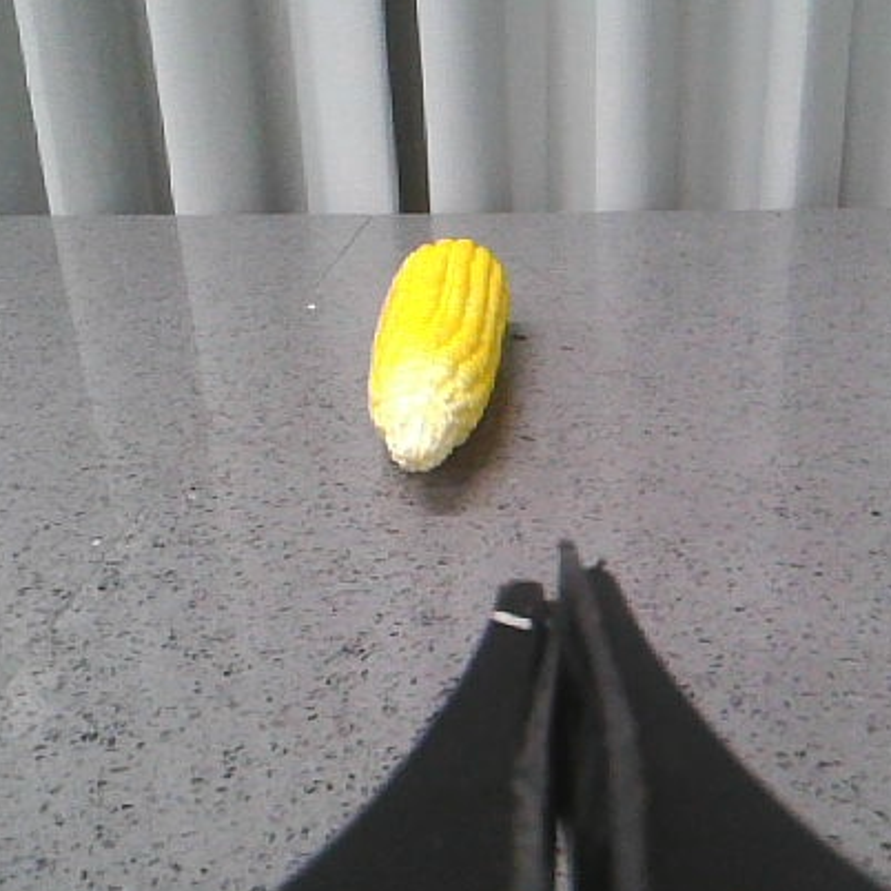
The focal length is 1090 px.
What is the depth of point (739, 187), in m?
0.74
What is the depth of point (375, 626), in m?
0.29
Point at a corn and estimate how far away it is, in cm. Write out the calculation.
Location: (439, 349)
Edge pixels: (373, 339), (500, 370)
Size in the image = √((500 − 373)² + (370 − 339)²) = 131 px
Physical size ≈ 4.7 cm
Distance from the camera = focal length × physical size ÷ size in the image = 1090 × 4.7 ÷ 131 = 39.1 cm
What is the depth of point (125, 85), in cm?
74.9
